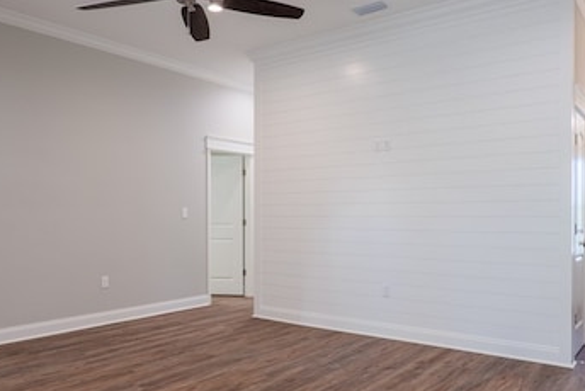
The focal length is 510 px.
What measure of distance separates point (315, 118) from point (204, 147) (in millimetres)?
1867

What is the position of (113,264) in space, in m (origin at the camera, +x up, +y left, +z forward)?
(-0.77, 2.01, 5.76)

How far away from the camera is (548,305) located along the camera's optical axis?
4.14 meters

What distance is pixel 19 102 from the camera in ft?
16.7

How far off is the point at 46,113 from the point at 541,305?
5015 millimetres

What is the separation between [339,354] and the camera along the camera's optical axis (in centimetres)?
452

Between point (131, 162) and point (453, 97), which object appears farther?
point (131, 162)

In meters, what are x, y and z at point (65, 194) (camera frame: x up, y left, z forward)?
(0.01, 2.37, 5.39)

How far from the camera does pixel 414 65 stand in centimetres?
497

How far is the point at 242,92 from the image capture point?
7484 millimetres

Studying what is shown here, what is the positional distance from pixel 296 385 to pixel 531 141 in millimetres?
2752

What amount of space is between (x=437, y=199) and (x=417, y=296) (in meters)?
0.95

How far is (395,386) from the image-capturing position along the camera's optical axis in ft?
12.1

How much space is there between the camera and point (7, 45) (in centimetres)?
502

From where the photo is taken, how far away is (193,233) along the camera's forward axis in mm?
6660

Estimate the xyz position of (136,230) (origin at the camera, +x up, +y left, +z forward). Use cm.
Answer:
(-41, 182, 602)

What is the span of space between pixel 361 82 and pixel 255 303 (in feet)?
9.34

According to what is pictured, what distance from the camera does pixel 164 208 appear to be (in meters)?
6.33

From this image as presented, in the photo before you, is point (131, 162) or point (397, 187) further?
point (131, 162)

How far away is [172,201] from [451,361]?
381 centimetres

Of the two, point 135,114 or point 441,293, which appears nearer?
point 441,293
